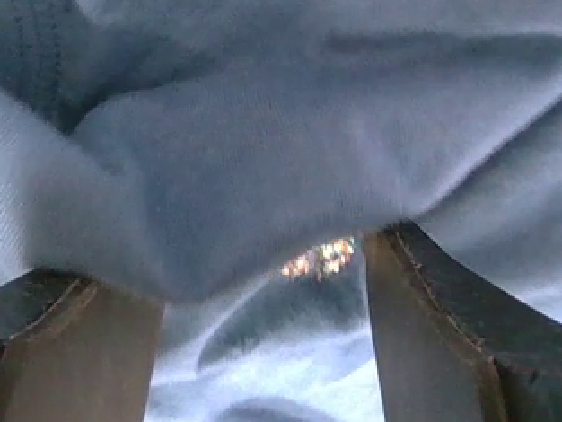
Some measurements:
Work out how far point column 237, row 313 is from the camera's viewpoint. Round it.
The camera is 16 centimeters from point column 237, row 313.
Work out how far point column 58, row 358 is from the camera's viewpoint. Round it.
The camera is 8 centimeters from point column 58, row 358.
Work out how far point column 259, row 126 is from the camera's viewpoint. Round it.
The camera is 12 centimeters from point column 259, row 126.
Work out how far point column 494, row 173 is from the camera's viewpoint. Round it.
The camera is 13 centimeters from point column 494, row 173.
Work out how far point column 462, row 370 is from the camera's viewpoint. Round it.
The camera is 7 centimeters from point column 462, row 370.
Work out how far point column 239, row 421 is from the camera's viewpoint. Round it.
The camera is 21 centimeters from point column 239, row 421.
